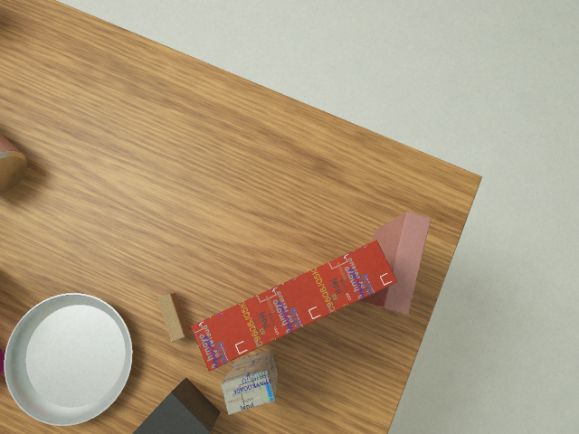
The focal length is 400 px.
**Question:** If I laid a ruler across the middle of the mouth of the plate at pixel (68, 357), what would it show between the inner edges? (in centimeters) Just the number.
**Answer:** 13.7

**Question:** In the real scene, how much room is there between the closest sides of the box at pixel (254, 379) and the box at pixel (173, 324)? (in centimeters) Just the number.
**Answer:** 6.1

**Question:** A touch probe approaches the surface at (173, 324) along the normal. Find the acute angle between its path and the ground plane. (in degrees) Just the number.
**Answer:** 90

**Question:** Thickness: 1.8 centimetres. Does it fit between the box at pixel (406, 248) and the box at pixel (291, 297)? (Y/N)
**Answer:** N

